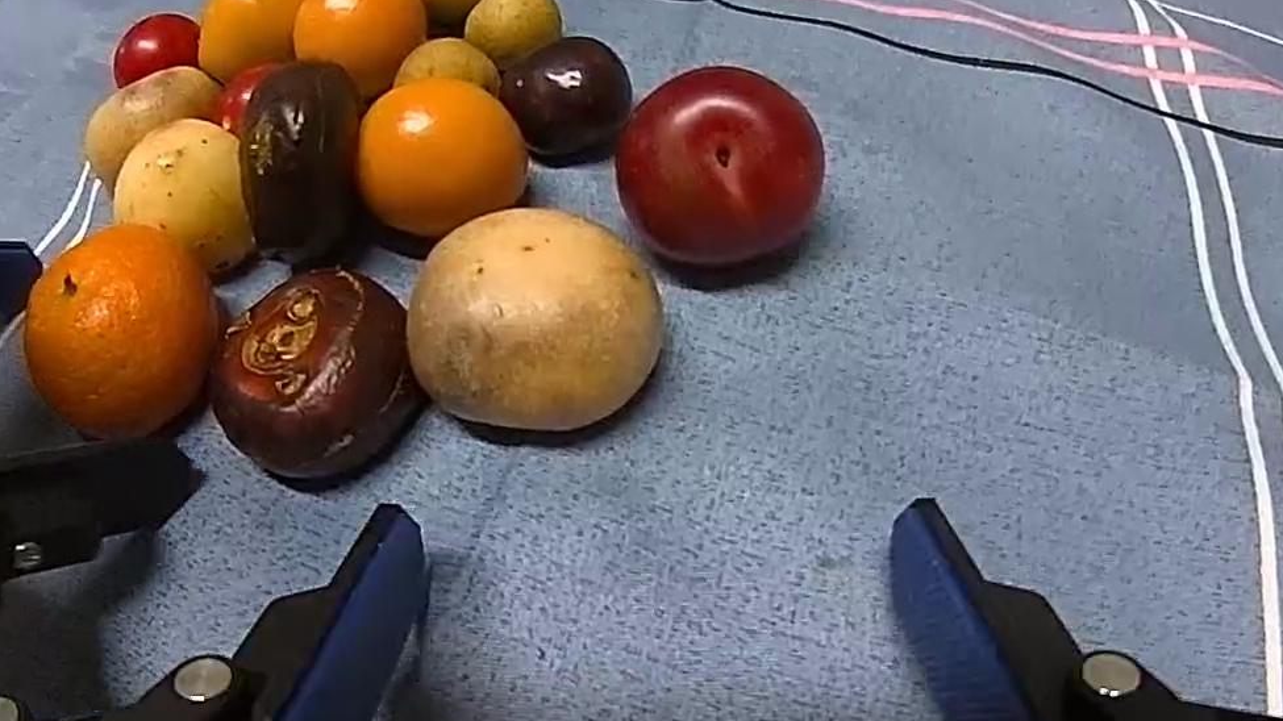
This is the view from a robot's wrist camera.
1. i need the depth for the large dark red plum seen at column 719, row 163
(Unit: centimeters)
14.8 cm
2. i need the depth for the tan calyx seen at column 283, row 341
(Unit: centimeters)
13.5 cm
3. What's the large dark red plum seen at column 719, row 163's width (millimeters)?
40 mm
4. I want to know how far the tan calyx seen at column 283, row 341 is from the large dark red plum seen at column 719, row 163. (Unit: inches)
3.4 in
